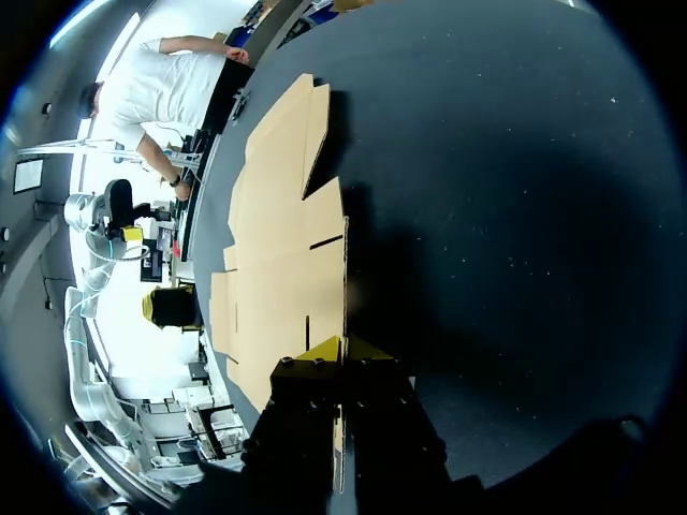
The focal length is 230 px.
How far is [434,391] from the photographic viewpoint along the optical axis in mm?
100

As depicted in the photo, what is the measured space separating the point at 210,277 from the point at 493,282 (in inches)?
19.21

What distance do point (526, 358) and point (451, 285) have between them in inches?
2.14

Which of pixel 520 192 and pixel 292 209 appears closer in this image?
pixel 520 192

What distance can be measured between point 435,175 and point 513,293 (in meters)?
0.07

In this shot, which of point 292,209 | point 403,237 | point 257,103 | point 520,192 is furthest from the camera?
point 257,103

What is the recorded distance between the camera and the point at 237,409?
0.31 meters

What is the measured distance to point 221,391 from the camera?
303.2cm

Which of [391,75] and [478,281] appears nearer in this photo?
[478,281]

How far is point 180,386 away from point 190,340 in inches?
60.33

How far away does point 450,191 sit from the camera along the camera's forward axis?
105 millimetres

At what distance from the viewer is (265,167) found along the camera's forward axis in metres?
0.24

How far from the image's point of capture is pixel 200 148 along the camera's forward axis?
0.99 m

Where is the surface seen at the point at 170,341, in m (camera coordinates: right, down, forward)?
(-3.478, 1.650, 3.239)

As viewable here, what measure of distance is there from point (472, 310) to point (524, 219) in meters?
0.05

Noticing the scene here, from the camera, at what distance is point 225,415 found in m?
2.41

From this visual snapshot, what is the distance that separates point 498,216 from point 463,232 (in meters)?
0.02

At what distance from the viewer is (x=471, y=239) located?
9.6cm

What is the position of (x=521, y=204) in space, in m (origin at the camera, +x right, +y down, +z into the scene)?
(0.080, -0.025, 0.079)

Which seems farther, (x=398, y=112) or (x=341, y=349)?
(x=398, y=112)

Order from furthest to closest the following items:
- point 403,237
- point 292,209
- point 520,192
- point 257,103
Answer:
point 257,103 > point 292,209 > point 403,237 > point 520,192

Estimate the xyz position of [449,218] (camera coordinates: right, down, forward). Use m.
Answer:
(0.052, -0.020, 0.105)

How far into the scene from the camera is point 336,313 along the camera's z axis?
13.3 cm
